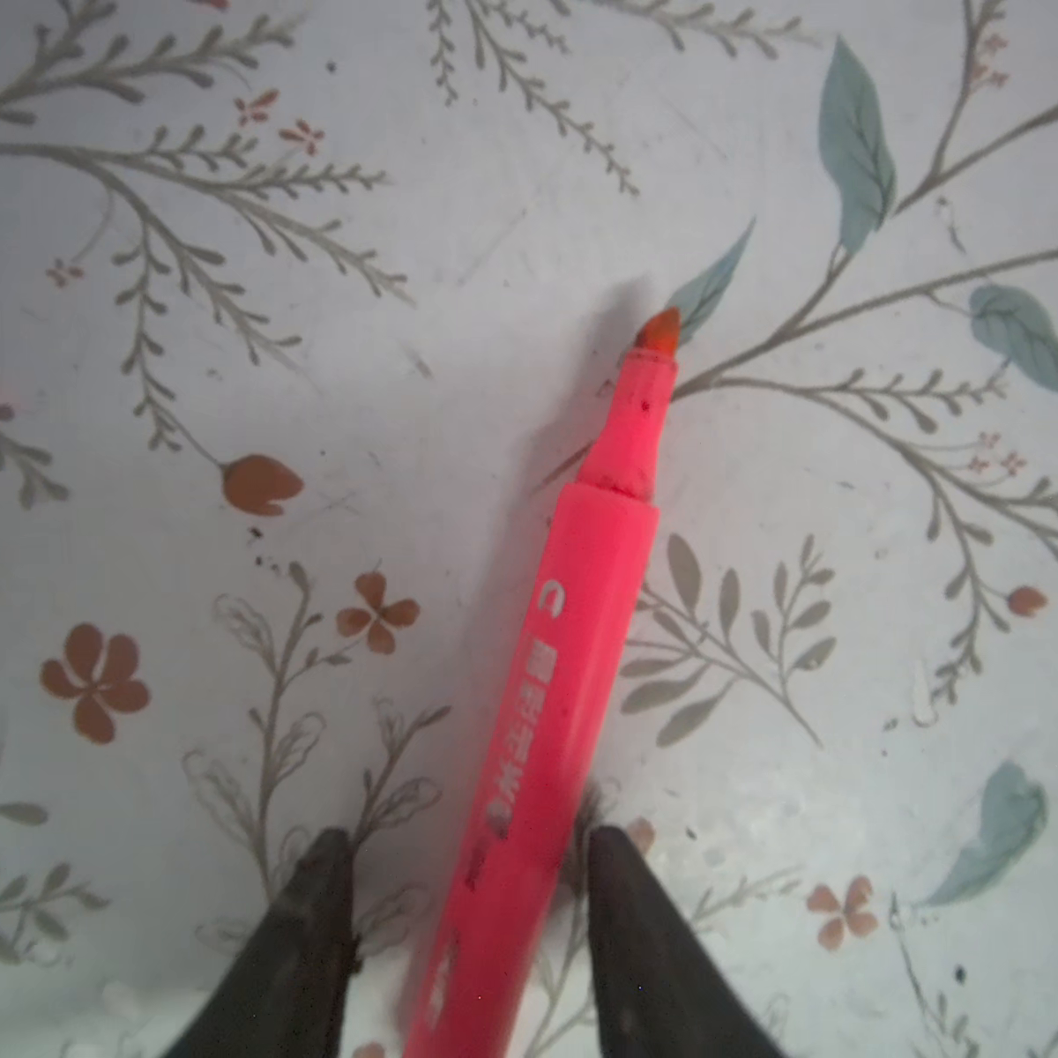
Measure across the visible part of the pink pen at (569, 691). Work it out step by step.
Real size ~ 1.5 cm
Edges: (509, 674), (607, 702)
Size in the image = sqrt((607 - 509)**2 + (702 - 674)**2) = 102 px
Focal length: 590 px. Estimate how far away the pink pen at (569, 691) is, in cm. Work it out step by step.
Distance from the camera = focal length * real size / size in the image = 590 * 1.5 / 102 = 8.7 cm
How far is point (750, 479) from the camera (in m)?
0.095
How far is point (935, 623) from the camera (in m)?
0.098
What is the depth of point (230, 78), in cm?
8.9
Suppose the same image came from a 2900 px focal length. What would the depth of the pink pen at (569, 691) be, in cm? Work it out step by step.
Distance from the camera = focal length * real size / size in the image = 2900 * 1.5 / 102 = 42.6 cm
